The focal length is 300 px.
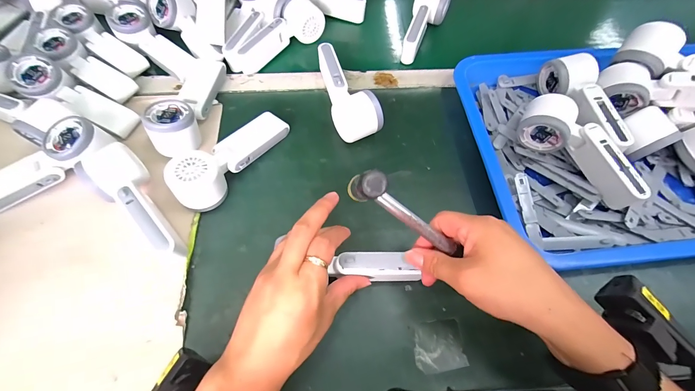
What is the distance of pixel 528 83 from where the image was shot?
0.467 metres

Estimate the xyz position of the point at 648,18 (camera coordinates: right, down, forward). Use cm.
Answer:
(91.5, -53.6, 90.9)

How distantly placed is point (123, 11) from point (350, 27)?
0.379 metres

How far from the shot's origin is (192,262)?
13.60 inches

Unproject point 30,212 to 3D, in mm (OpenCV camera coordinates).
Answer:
(-391, 21, 369)

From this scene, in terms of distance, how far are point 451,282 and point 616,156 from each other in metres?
0.270

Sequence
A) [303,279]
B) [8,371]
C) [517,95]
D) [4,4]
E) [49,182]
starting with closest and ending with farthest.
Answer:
[303,279] → [8,371] → [49,182] → [517,95] → [4,4]

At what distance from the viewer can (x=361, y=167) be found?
0.410 meters

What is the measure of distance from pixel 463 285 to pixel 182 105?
0.391 meters

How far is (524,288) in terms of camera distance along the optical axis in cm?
22.2

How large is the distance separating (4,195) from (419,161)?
1.707 feet

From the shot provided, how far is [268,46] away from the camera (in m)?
0.493

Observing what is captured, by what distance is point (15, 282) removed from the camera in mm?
335

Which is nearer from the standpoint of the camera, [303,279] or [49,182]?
[303,279]

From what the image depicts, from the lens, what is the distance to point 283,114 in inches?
17.47

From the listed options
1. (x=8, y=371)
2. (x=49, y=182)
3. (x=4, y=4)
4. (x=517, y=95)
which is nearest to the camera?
(x=8, y=371)

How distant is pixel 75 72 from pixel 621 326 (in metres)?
0.718

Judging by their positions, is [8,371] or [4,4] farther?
[4,4]

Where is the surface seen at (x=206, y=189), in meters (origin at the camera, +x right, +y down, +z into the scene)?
(-0.161, -0.007, 0.343)

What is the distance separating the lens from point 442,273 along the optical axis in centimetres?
26.6

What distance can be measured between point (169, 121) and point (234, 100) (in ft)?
0.362

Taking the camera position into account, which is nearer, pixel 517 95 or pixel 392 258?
pixel 392 258

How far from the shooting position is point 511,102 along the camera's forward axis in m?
0.447
